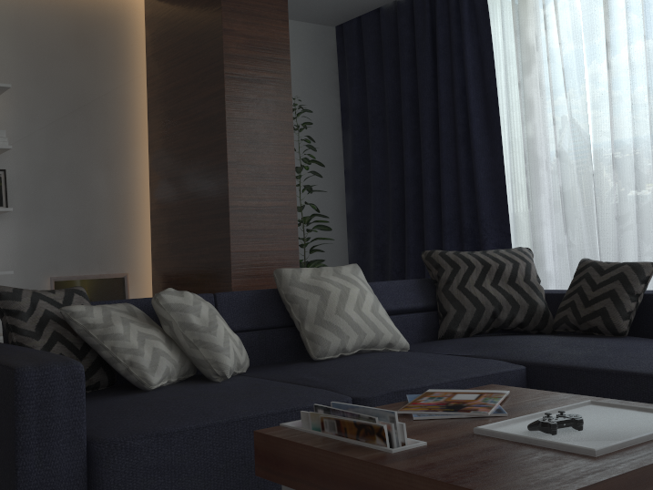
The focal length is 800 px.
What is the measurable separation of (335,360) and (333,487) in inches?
63.1

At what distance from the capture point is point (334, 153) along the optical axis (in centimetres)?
622

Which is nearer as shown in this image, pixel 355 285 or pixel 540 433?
pixel 540 433

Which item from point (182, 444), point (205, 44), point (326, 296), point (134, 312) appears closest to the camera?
point (182, 444)

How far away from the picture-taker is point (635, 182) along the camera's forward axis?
4.31 m

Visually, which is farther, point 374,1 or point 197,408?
point 374,1

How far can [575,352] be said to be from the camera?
3.09 m

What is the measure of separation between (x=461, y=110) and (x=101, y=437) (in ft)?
12.2

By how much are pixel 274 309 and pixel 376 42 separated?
3.08 metres

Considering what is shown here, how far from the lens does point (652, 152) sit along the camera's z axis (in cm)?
419

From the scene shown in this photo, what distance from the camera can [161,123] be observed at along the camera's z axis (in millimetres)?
5131

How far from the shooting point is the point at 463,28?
203 inches

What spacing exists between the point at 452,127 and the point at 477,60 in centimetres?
47

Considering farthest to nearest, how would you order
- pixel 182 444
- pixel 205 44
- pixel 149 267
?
pixel 149 267 → pixel 205 44 → pixel 182 444

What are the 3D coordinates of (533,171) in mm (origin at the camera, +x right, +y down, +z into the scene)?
(1255, -445, 4847)

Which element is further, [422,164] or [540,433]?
[422,164]

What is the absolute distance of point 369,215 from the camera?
6.08m

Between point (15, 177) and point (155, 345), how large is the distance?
8.66 ft

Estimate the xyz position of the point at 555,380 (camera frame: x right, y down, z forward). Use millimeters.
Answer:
(835, 491, 2973)

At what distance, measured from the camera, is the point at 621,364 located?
111 inches

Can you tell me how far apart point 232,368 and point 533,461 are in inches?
61.4

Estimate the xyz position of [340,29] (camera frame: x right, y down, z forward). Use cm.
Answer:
(11, -170, 626)

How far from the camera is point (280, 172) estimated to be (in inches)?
184
